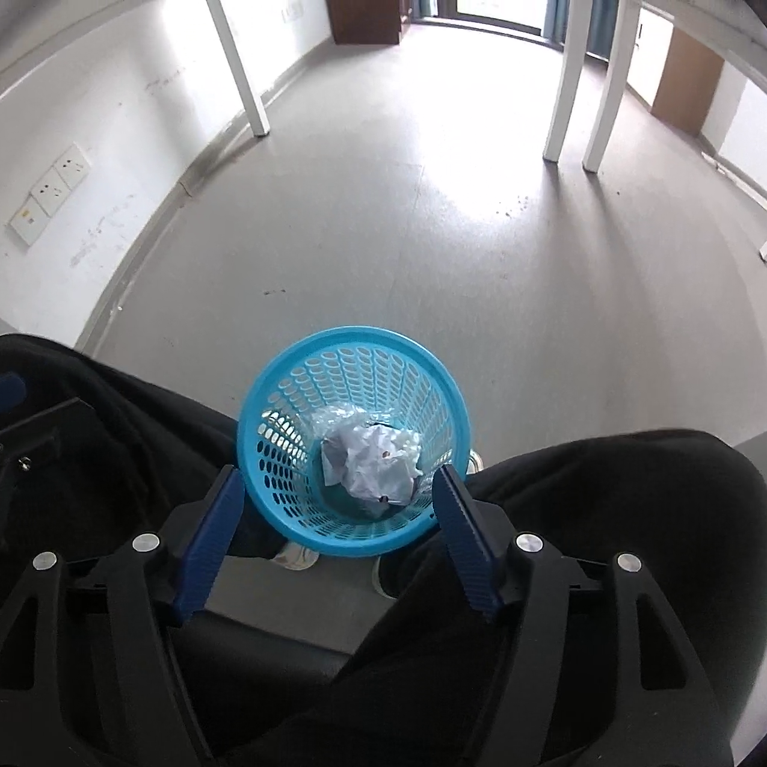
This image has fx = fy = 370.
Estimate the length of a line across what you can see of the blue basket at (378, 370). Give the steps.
Actual size ≈ 26.1 cm
Opposite edges: (293, 540), (411, 340)
Apparent size = √((411 - 293)² + (540 - 340)²) = 232 px
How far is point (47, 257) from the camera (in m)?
0.600
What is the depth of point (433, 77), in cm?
120.1
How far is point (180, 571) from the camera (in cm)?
7.2
